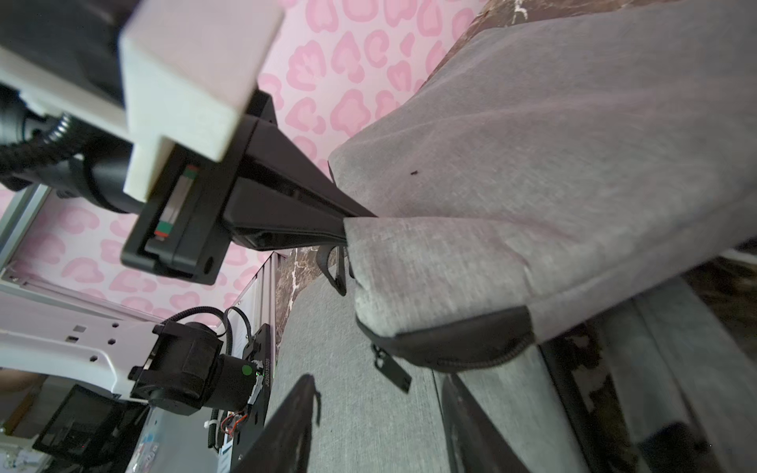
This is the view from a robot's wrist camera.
Across and up/down, how far is the laptop bag seen at (511, 183) from where the TCP is pointing? Use a full sentence.
Move the gripper 71 mm to the right and 49 mm up.
remaining fingertip advance to the laptop bag seen at (511, 183)? Tell me briefly.
Roughly 75 mm.
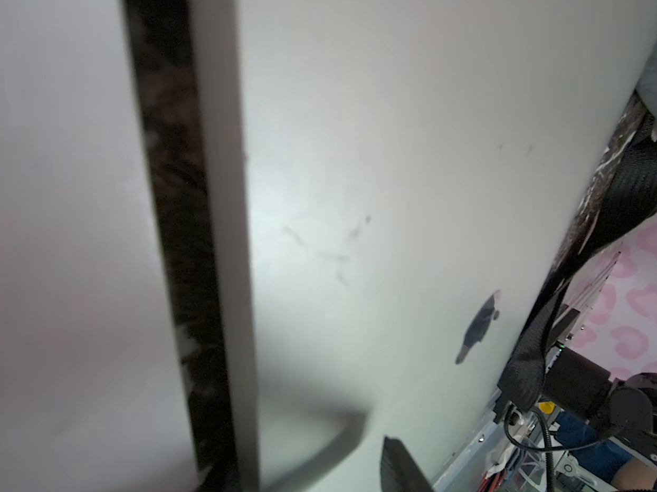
Across and up/down, how far is the flat silver closed laptop seen at (394, 159) from where the TCP is pointing? Use a full sentence.
Move the gripper 14 mm to the right and 74 mm up.
